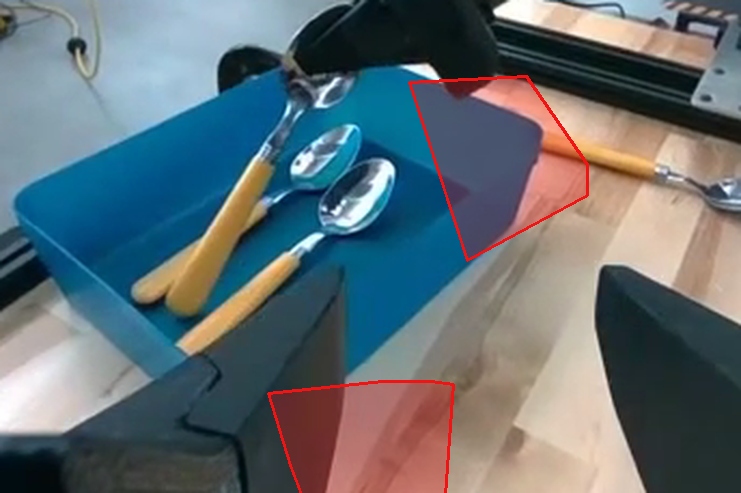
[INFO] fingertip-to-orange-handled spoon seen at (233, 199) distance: 0.31 m
